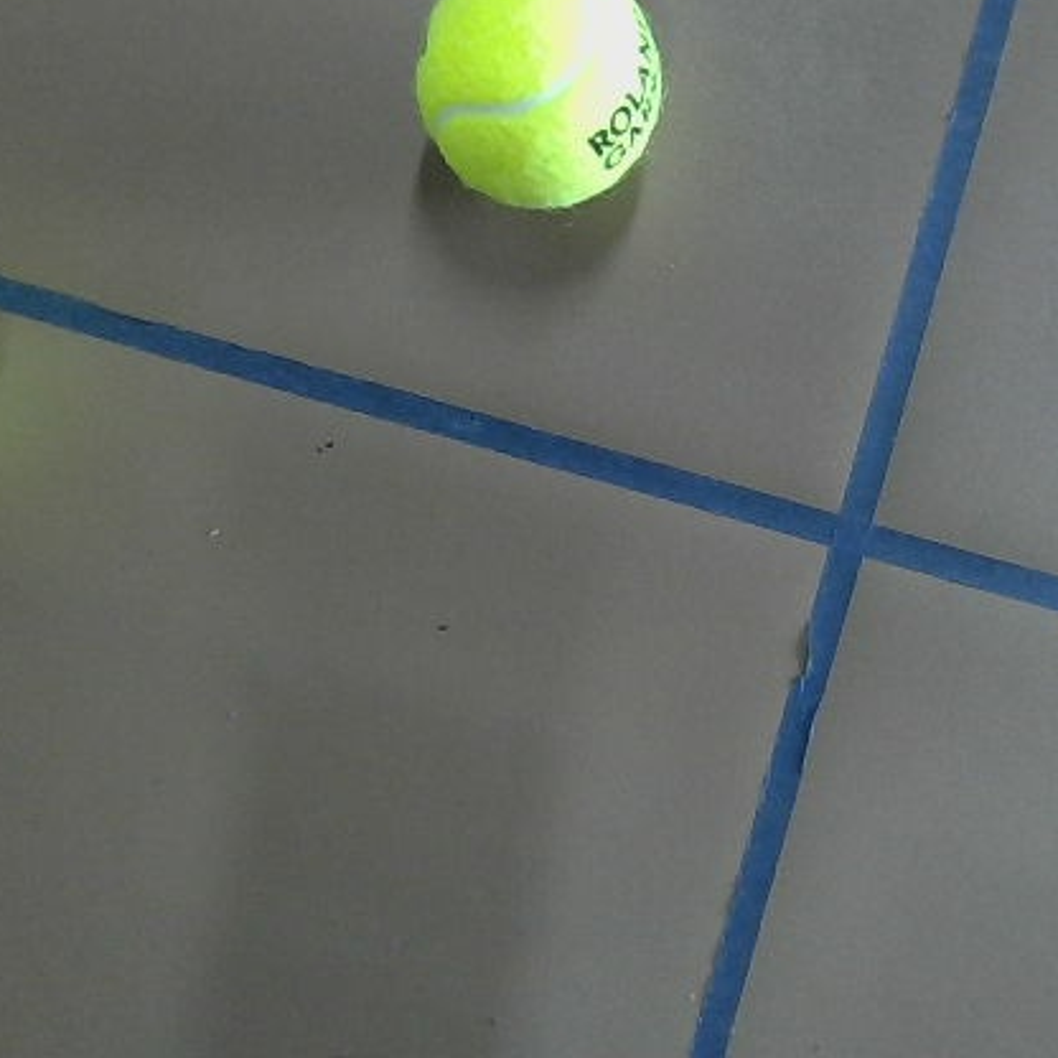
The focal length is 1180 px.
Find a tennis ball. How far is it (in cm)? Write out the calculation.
Location: (540, 64)
Edges: (418, 78), (659, 78)
Apparent span = 659 - 418 = 241 px
True span: about 6.4 cm
Depth = focal length * true span / apparent span = 1180 * 6.4 / 241 = 31.3 cm
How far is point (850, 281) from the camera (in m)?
0.357
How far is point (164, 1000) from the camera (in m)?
0.346
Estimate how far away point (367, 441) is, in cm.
35.7
